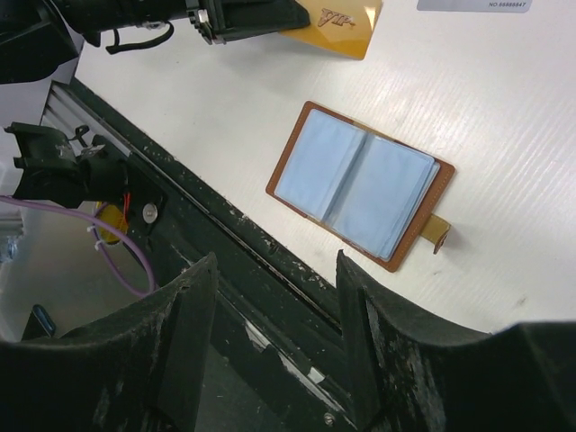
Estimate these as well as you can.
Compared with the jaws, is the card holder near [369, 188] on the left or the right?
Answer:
right
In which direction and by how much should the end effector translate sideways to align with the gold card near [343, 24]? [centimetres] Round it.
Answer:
right: 6 centimetres
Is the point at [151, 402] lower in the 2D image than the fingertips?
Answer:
yes
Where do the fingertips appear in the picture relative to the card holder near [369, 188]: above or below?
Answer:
below
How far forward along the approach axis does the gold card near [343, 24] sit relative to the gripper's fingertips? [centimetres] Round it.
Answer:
roughly 27 centimetres
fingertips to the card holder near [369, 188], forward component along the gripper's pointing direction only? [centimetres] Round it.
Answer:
roughly 14 centimetres
